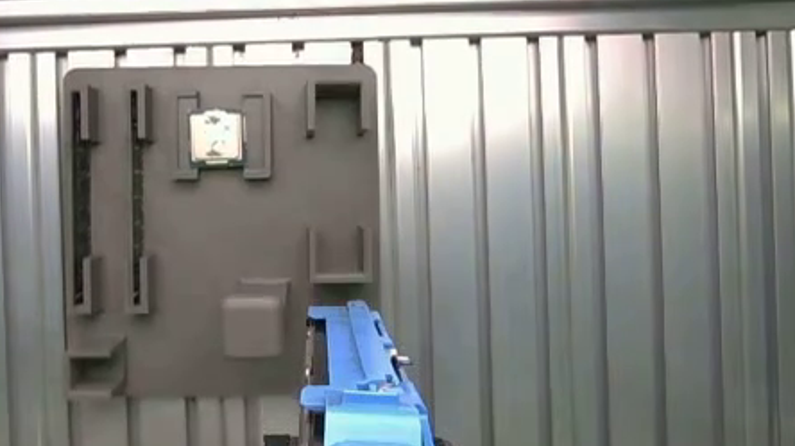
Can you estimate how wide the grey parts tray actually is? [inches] about 7.8 in
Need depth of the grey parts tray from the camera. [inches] about 18.4 in
